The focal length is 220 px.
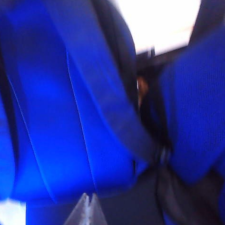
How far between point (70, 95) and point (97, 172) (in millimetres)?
189

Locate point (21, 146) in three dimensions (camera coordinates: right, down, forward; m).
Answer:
(-0.170, 0.064, 0.402)

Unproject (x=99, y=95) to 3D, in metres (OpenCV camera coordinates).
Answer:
(-0.021, -0.027, 0.349)

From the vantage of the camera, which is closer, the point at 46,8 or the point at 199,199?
the point at 46,8

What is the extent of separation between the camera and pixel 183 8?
1.867ft

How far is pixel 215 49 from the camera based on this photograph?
0.350m

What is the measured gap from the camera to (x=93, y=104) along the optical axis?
1.226ft

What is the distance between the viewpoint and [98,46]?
0.990ft

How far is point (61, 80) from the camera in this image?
355 millimetres

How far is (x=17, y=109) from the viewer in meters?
0.369

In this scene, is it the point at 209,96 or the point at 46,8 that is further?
the point at 209,96

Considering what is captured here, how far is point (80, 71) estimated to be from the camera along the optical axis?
318 mm

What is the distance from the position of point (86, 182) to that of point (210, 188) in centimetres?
26.8

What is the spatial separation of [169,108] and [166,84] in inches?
1.97

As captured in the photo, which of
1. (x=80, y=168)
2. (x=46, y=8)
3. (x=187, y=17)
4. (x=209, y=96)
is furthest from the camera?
(x=187, y=17)

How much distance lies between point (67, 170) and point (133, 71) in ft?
0.801

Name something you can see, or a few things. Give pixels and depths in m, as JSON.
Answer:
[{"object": "backpack", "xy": [52, 103], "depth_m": 0.374}]

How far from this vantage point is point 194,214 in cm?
46.1
